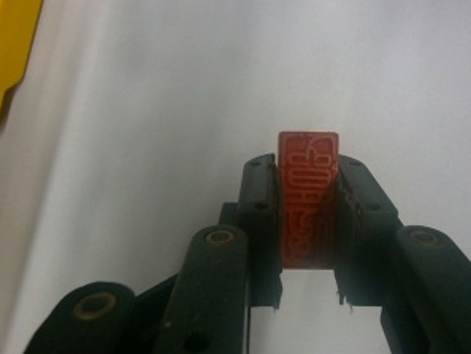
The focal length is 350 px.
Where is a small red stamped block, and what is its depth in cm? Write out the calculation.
Position in the image: (310, 197)
Edge pixels: (308, 132), (308, 267)
Span in the image = 267 - 132 = 135 px
Actual span ≈ 3.5 cm
Depth = focal length × actual span / span in the image = 350 × 3.5 / 135 = 9.1 cm
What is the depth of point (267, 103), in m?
0.170
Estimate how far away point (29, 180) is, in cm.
17.4
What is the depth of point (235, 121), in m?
0.171
